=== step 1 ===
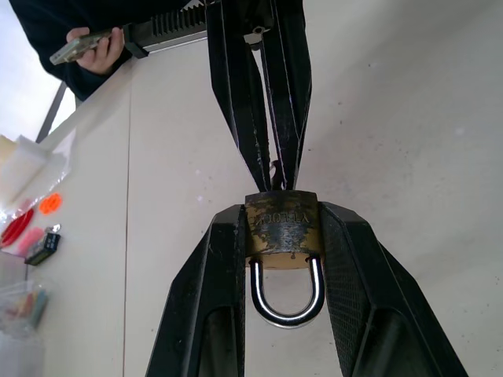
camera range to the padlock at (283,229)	8.7 centimeters.
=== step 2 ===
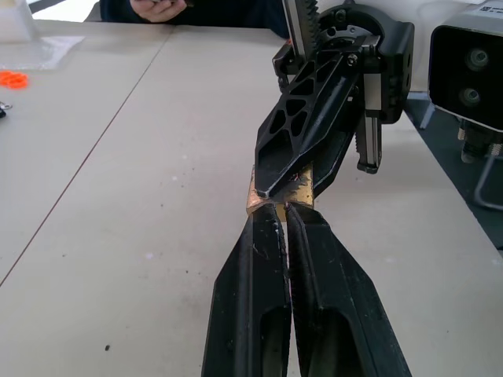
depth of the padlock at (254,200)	10.6 centimeters.
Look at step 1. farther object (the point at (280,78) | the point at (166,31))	The point at (166,31).
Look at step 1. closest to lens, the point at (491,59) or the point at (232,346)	The point at (232,346).
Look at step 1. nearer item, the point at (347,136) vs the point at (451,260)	The point at (451,260).
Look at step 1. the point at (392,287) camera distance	6.1 centimeters.
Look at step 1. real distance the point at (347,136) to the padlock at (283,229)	15.6 centimeters.
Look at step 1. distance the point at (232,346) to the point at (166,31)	12.3 centimeters.
